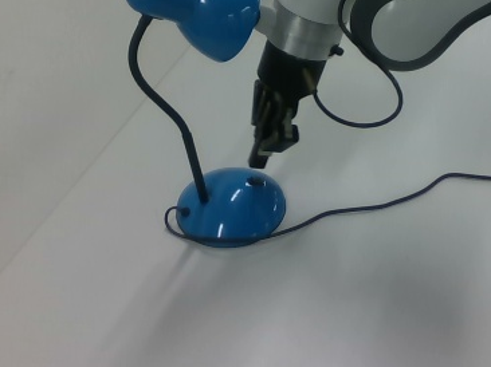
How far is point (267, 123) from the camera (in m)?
0.990
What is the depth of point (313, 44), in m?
0.894
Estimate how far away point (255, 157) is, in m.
1.015
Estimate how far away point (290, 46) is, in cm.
89.8
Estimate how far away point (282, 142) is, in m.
0.945
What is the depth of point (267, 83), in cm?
93.6
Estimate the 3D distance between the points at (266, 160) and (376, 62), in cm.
24.8
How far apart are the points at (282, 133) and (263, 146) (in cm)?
4.8
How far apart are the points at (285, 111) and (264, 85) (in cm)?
3.9
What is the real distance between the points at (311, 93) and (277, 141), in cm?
6.9
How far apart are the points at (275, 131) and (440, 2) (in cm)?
27.0
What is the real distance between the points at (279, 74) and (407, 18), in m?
0.199
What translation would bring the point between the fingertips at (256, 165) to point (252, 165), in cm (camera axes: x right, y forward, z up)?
-0.5, -1.0, 0.1
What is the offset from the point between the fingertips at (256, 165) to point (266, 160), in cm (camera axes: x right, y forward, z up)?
1.2, -1.9, 0.8
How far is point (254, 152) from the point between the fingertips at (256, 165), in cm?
2.7
